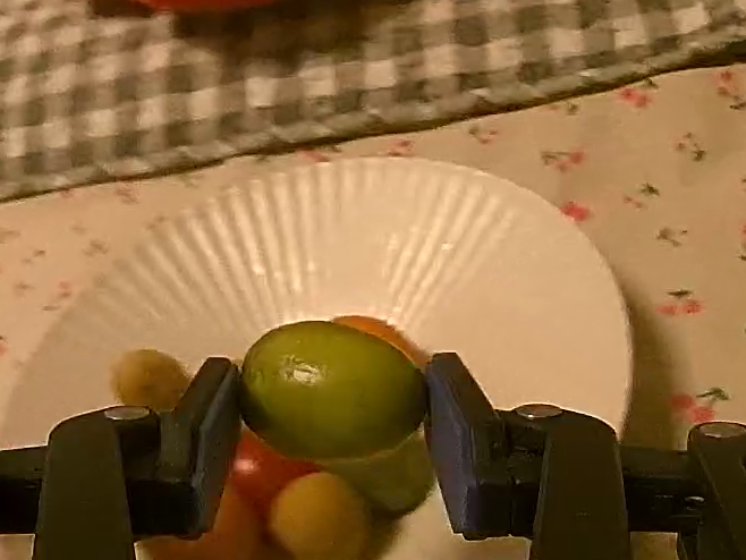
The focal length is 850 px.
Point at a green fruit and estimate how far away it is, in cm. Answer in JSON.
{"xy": [323, 389], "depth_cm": 12.9}
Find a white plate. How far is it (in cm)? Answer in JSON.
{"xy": [481, 271], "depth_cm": 29.0}
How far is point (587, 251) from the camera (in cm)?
26.2
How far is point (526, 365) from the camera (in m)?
0.255
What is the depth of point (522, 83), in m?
0.381
